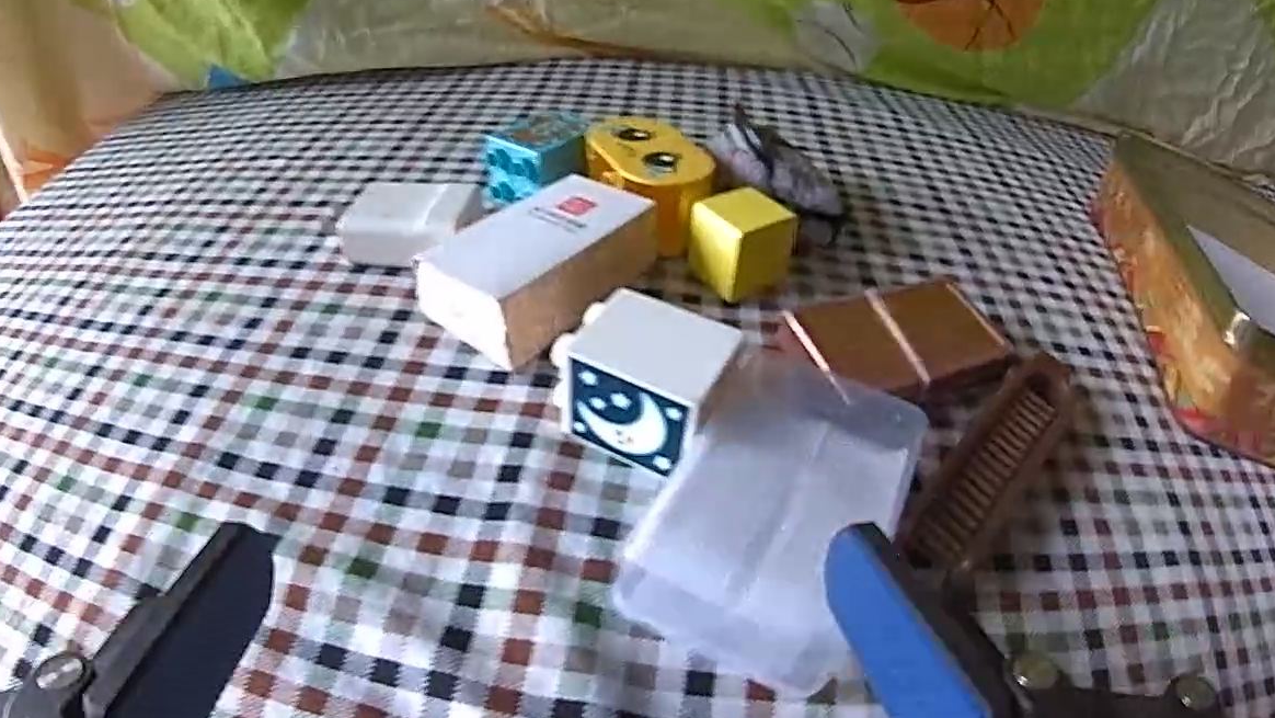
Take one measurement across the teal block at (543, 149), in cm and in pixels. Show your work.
Actual span ≈ 4.7 cm
Opposite edges: (483, 174), (585, 132)
Span in pixels = √((585 - 483)² + (174 - 132)²) = 110 px
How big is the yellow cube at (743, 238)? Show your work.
Actual span ≈ 4.2 cm
Opposite edges: (740, 303), (746, 188)
Span in pixels = √((746 - 740)² + (303 - 188)²) = 115 px
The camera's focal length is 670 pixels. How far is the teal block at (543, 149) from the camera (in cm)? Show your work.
Distance from the camera = focal length × actual span / span in pixels = 670 × 4.7 / 110 = 28.6 cm
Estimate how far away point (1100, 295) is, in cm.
23.2
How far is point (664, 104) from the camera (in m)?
0.376
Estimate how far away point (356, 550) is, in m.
0.158
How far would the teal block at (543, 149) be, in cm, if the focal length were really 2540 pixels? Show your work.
Distance from the camera = focal length × actual span / span in pixels = 2540 × 4.7 / 110 = 108.5 cm
